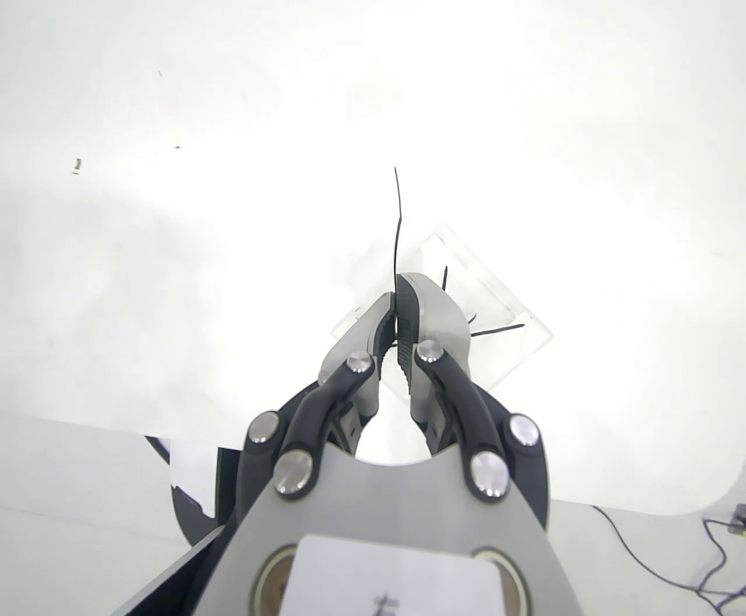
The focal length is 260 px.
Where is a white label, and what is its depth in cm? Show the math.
Location: (335, 576)
Opposite edges: (290, 575), (499, 575)
Span in the image = 499 - 290 = 209 px
Physical span ≈ 3.4 cm
Distance from the camera = focal length * physical span / span in the image = 260 * 3.4 / 209 = 4.2 cm
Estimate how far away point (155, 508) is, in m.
1.039
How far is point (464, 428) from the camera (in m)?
0.066
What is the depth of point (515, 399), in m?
0.201
